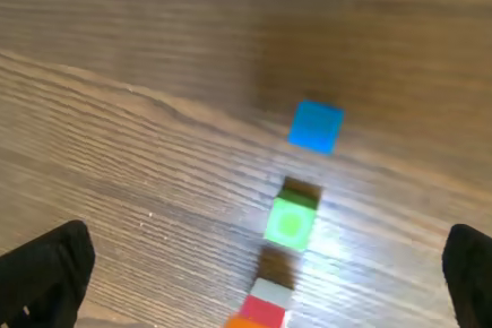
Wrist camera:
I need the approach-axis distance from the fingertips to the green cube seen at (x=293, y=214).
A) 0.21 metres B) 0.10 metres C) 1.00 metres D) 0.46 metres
B
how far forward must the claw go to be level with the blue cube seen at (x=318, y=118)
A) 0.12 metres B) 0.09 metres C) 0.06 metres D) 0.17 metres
A
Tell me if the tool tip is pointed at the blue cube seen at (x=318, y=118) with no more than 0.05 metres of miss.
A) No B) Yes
B
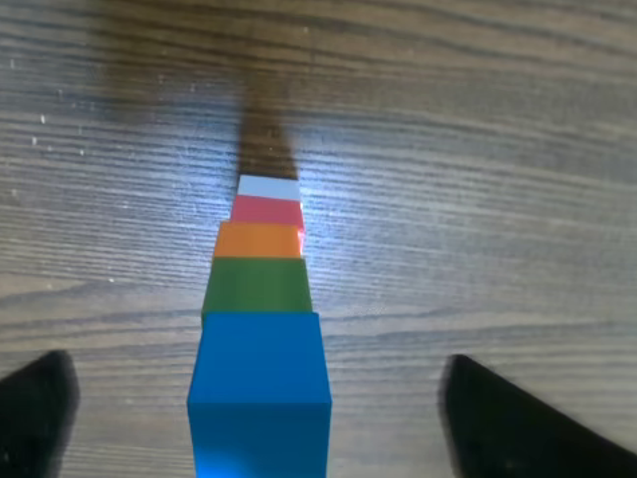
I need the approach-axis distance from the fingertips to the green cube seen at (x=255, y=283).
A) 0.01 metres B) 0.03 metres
B
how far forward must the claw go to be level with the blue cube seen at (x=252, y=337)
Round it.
0.01 metres
